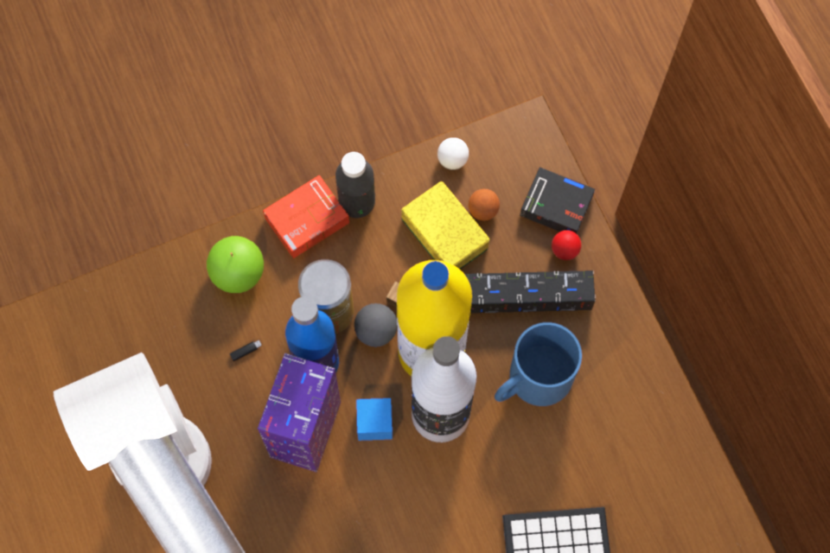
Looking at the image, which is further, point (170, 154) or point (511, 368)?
point (170, 154)

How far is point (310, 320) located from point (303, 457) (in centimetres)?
20.2

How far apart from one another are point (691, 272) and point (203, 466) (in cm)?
99.0

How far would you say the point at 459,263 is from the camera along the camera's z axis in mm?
1920

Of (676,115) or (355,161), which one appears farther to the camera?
(676,115)

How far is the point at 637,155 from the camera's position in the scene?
8.119 feet

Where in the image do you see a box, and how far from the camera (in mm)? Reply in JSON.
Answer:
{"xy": [306, 216], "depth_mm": 1942}

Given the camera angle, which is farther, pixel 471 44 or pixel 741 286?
pixel 471 44

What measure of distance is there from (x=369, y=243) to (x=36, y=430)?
1.645 ft

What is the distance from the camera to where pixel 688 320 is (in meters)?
2.560

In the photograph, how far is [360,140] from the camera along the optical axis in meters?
2.788

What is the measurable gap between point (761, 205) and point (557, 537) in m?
0.570

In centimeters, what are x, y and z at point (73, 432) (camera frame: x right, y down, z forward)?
(-33.4, 15.3, 141.5)

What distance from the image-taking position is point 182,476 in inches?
57.83

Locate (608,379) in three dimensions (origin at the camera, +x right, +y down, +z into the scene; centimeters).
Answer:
(25.4, 13.6, 190.1)

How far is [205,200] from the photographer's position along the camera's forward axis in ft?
9.010

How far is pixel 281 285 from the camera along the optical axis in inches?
76.43

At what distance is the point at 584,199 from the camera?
76.97 inches
